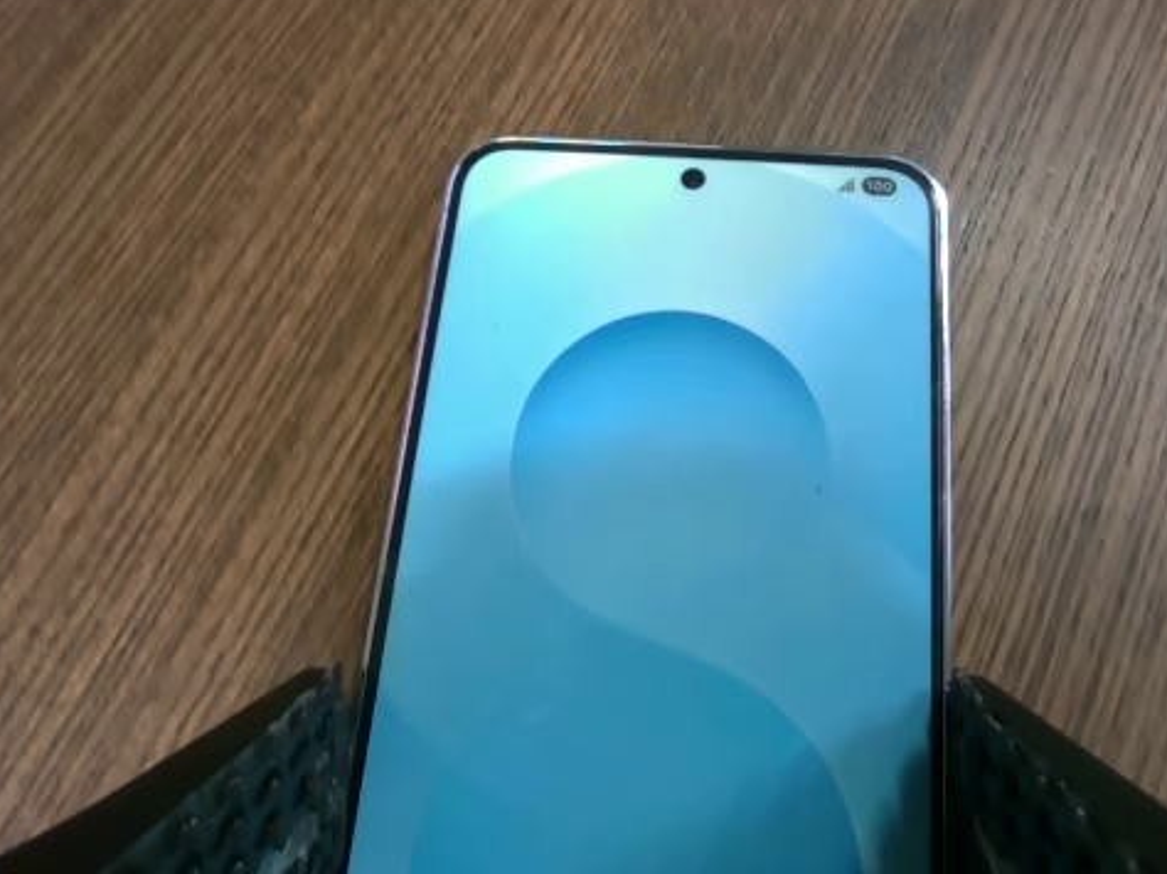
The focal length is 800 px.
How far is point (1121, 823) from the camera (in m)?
0.06
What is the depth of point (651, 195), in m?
0.11
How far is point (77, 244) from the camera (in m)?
0.12
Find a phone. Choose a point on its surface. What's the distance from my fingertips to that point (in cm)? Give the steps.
Where the fingertips would meet: at (642, 715), depth ≈ 9.5 cm
Phone: at (656, 665), depth ≈ 9.2 cm
Ahead = object depth - fingertip depth = 9.2 - 9.5 = -0.3 cm
Right of the fingertips ≈ 0.2 cm
Down from the fingertips ≈ -0.7 cm
Distance = √(ahead² + right² + down²) = √((-0.3)² + 0.2² + (-0.7)²) = 0.8 cm
